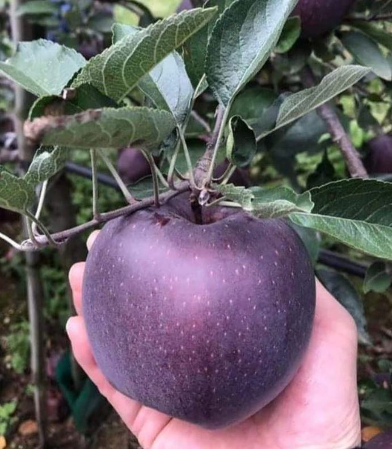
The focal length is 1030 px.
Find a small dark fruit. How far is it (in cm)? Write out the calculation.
Position in the image: (198, 310)
Edges: (84, 281), (309, 337)
Size in pixels = sqrt((309 - 84)^2 + (337 - 281)^2) = 232 px
Actual size: about 9.1 cm
Distance = focal length * actual size / size in pixels = 1030 * 9.1 / 232 = 40.4 cm
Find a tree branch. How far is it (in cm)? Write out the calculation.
Position in the image: (104, 218)
Edges: (22, 249), (189, 187)
Size in pixels = sqrt((189 - 22)^2 + (249 - 187)^2) = 178 px
Actual size: about 7.2 cm
Distance = focal length * actual size / size in pixels = 1030 * 7.2 / 178 = 41.7 cm
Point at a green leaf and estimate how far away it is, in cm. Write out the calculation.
Position in the image: (109, 129)
Edges: (33, 123), (175, 125)
Size in pixels = sqrt((175 - 33)^2 + (125 - 123)^2) = 142 px
Actual size: about 4.8 cm
Distance = focal length * actual size / size in pixels = 1030 * 4.8 / 142 = 34.8 cm
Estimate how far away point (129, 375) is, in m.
0.419
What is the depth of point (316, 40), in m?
0.543
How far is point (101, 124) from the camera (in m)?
0.340
